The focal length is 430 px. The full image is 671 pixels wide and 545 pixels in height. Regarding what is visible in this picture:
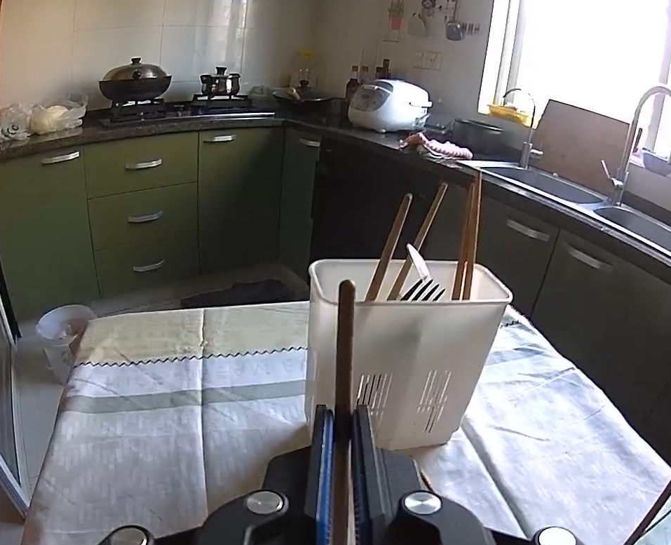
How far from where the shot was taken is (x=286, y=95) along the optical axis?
1.873m

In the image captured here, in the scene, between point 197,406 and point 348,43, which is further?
point 348,43

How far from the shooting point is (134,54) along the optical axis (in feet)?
5.655

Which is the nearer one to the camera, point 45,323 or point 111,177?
point 45,323

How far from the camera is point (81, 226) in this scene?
1459 mm

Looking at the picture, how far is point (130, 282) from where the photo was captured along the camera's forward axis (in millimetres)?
1688

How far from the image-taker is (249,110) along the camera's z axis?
1829mm

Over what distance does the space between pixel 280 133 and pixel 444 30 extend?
0.873 metres

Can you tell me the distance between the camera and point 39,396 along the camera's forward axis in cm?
119.1

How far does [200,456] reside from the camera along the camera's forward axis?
12.79 inches

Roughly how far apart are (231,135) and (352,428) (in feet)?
5.725

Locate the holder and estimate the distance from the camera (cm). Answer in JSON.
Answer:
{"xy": [407, 374], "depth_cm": 30.7}

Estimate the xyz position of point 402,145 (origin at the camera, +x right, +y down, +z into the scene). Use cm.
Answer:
(20.7, -40.2, 131.1)

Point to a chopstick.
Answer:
(341, 388)

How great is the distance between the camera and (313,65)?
2.267 metres

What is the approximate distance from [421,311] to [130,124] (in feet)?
5.146

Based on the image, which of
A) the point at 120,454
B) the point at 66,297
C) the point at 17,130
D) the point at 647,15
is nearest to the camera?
the point at 120,454

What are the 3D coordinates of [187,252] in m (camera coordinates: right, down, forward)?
(-0.642, -0.093, 1.806)

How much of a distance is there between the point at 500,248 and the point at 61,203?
1.498 meters
